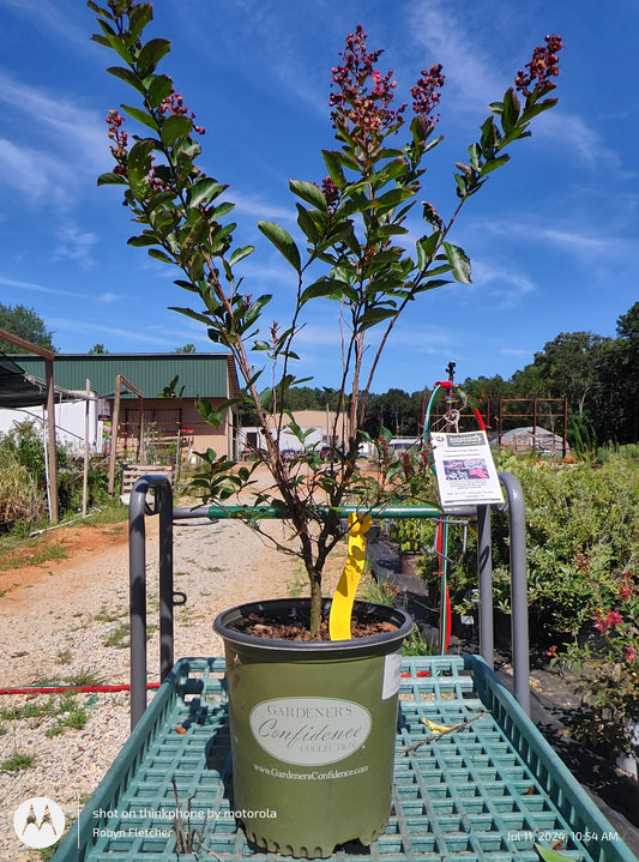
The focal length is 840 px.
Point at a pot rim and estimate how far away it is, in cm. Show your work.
Pixel: (314, 645)
Endpoints: (213, 626), (413, 626)
Size in pixels = 413 - 213 = 200 px
Physical size ~ 27.3 cm
Depth = focal length * physical size / size in pixels = 840 * 27.3 / 200 = 114.7 cm
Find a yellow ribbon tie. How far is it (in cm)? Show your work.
Pixel: (349, 578)
Endpoints: (336, 639), (365, 514)
Size in pixels = sqrt((365 - 336)**2 + (639 - 514)**2) = 128 px
Physical size ~ 18.5 cm
Depth = focal length * physical size / size in pixels = 840 * 18.5 / 128 = 121.4 cm
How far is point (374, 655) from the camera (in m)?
1.10
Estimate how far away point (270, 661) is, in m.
1.08
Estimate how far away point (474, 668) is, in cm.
150.0
